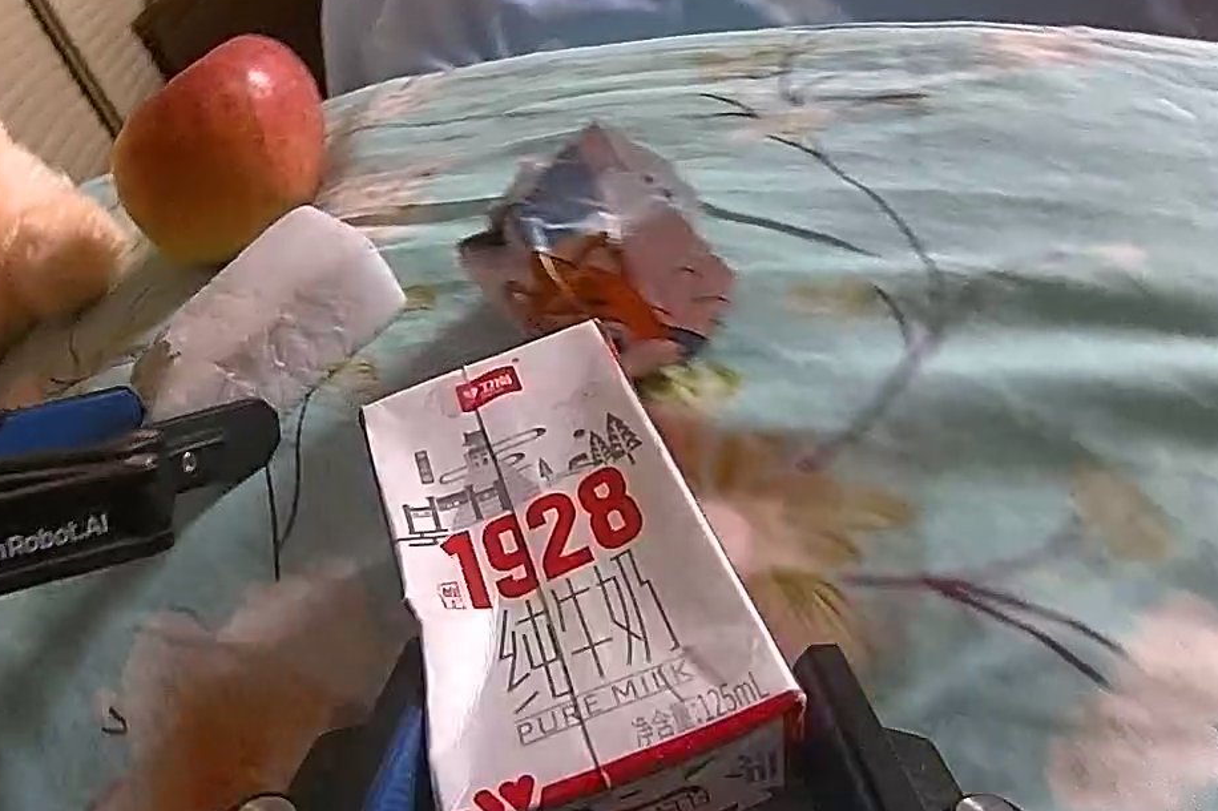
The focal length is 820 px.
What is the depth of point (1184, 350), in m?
0.134
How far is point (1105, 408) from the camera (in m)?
0.133
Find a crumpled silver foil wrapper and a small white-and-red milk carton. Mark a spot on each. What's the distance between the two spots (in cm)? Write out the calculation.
Crumpled silver foil wrapper: pixel (601, 255), depth ≈ 15.9 cm
Small white-and-red milk carton: pixel (588, 641), depth ≈ 10.0 cm
Offset across the image ≈ 6.2 cm
Depth offset = 15.9 − 10.0 = 5.9 cm
Straight-line distance = √(offset across the image² + depth offset²) = √(6.2² + 5.9²) = 8.6 cm
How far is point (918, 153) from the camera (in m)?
0.198
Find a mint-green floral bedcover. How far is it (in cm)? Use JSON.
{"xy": [1200, 362], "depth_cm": 13.1}
